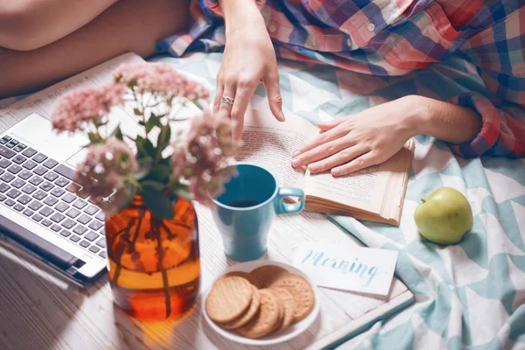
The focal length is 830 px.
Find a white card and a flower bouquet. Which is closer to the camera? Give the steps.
White card: at (347, 267), depth ≈ 101.7 cm
Flower bouquet: at (150, 181), depth ≈ 81.2 cm
Comparison: 81.2 < 101.7
Answer: flower bouquet
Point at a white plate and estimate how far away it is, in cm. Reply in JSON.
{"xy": [269, 337], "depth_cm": 92.1}
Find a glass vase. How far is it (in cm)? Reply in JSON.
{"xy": [154, 261], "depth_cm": 86.6}
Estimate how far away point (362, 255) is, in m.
1.039
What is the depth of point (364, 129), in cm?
119.0
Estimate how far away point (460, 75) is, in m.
1.419
